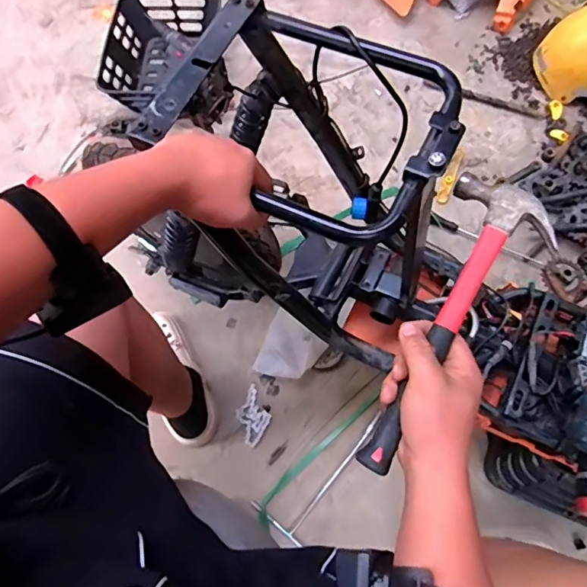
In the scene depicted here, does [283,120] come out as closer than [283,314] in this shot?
No

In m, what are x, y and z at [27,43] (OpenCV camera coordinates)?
(-0.789, -0.739, 1.467)

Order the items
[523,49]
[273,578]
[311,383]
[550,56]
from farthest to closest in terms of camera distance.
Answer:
[523,49]
[550,56]
[311,383]
[273,578]

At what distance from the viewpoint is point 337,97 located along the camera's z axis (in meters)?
1.322

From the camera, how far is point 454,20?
4.601 ft

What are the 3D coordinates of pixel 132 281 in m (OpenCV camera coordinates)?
(-0.356, -0.026, 1.094)

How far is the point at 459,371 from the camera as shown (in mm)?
420

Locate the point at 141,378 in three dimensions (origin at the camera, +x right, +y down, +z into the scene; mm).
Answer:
(-230, 128, 749)

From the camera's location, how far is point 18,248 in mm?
315

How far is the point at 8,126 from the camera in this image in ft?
4.541

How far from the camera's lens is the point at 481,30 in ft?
4.498

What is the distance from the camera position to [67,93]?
4.523 ft

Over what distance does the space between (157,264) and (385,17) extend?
42.42 inches

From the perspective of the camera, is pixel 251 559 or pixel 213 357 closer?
pixel 251 559

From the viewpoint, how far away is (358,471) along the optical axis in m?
0.965

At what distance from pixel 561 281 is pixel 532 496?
1.564 feet

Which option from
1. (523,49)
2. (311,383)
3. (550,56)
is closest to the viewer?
(311,383)

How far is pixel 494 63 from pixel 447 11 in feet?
0.760

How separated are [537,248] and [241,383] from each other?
2.383 feet

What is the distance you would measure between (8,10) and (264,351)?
53.57 inches

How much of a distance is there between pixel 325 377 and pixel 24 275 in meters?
0.783

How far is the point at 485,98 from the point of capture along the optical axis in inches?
50.86
